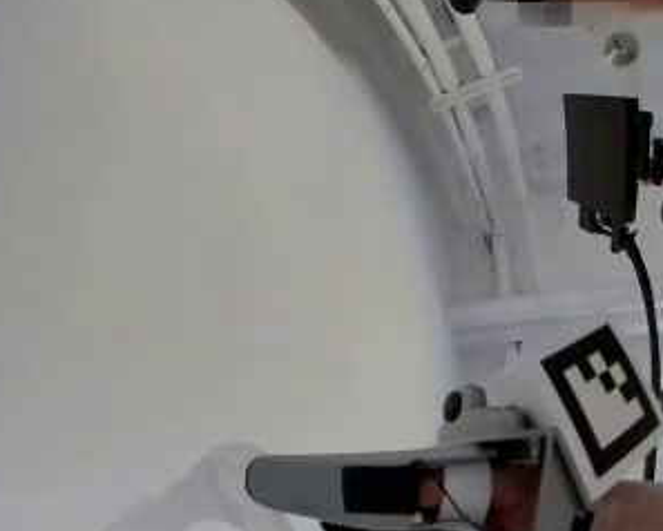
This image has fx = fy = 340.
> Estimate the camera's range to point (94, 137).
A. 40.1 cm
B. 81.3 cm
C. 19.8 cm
A
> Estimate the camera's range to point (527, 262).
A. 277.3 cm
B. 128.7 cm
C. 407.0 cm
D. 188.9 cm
D
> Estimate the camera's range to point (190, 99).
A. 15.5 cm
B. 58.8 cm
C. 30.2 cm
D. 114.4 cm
B
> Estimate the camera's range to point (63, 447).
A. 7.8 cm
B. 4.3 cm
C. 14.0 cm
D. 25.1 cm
D
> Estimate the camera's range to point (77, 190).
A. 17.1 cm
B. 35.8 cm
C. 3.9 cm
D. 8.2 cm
B
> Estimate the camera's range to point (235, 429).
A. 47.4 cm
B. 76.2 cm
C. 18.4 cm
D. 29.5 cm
A
